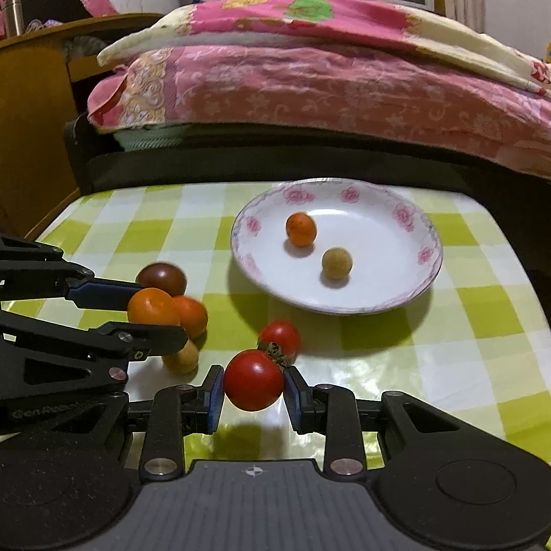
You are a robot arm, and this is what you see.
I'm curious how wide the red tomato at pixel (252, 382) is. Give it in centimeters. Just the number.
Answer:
2.6
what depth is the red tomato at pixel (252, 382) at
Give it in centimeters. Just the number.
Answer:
12.8
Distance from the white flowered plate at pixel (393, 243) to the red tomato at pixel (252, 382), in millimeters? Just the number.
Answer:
209
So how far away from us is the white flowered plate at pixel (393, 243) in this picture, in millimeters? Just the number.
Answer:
270
